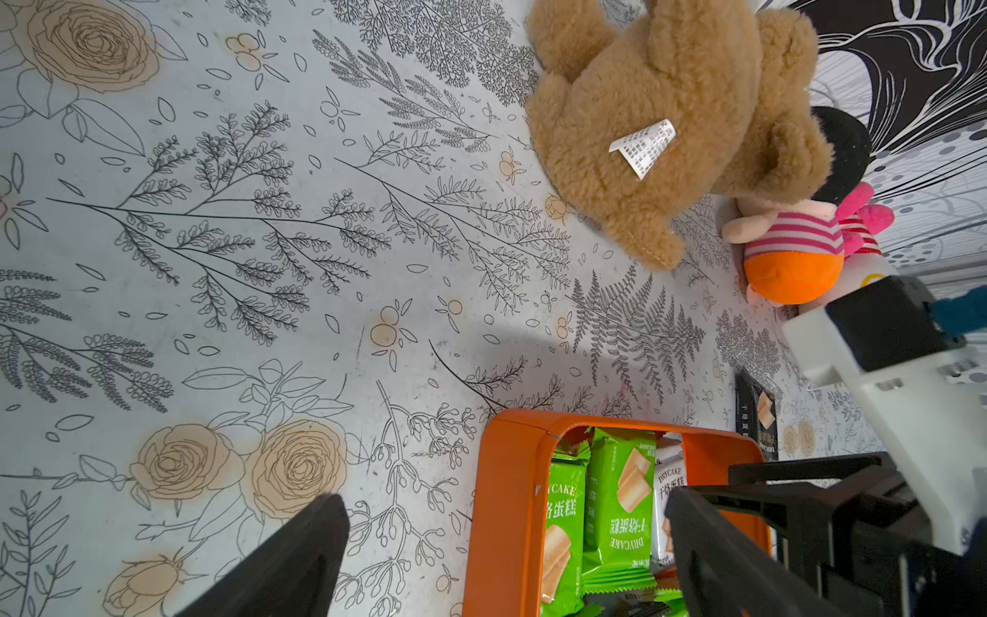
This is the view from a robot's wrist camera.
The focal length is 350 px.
- Of the black packet at <752, 395> and the brown teddy bear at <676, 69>, is the black packet at <752, 395> the one that isn't nearer the camera?
- Yes.
- Rebuilding this photo as paper cutout layers, should the black packet at <752, 395> be placed in front of the brown teddy bear?
- No.
- Suppose the brown teddy bear was the goal and the gripper had been traveling to the right as the camera sees it. Has it overshot or stopped short?
- Stopped short.
- If this photo were rotated 180 degrees, which would then sit nearer the bottom edge, the black packet at <752, 395> or the brown teddy bear?
- The brown teddy bear.
- Is the claim 'the black packet at <752, 395> is not on the left side of the photo' correct?
- Yes.
- Dragging the brown teddy bear to the left in the image: toward the centre or away from the centre?
- Toward the centre.
